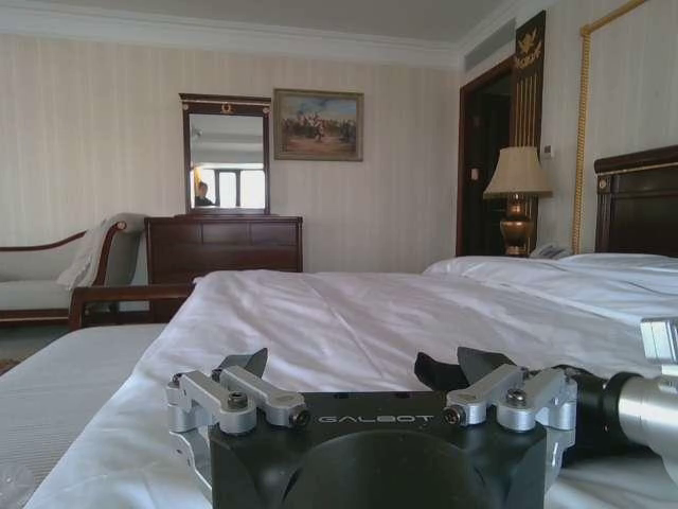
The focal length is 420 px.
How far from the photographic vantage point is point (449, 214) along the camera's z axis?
13.461 ft

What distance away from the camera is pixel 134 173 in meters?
3.45

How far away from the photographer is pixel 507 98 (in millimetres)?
3771

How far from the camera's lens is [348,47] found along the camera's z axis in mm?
3744

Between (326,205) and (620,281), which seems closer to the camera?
(620,281)

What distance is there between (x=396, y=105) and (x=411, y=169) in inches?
23.74

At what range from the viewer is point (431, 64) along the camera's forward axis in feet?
12.89

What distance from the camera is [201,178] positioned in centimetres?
353.2

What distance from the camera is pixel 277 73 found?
3.63 metres

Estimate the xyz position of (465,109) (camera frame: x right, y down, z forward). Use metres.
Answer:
(1.154, -1.412, 3.900)

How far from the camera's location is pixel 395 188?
3.96 m

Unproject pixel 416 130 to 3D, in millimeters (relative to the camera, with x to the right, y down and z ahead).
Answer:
(706, -1228, 3955)

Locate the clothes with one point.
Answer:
(440, 371)

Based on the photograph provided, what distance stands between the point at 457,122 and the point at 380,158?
2.801ft

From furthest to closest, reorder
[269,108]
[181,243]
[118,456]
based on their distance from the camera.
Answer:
1. [269,108]
2. [181,243]
3. [118,456]

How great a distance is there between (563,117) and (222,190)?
8.632 ft

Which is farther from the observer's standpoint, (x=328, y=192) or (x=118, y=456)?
(x=328, y=192)

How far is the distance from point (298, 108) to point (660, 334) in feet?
12.06
